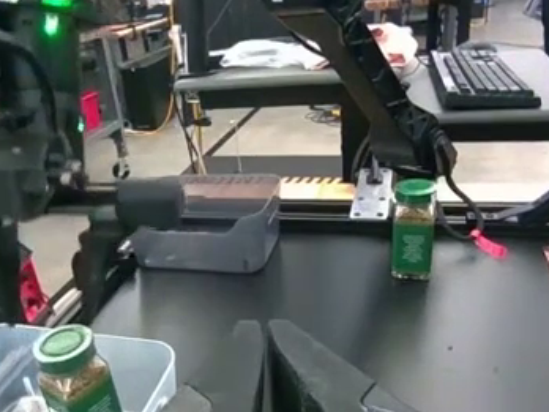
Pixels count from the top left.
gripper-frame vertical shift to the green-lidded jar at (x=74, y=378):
down: 159 mm
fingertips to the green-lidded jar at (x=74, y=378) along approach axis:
221 mm
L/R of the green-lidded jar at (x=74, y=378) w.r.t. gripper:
left
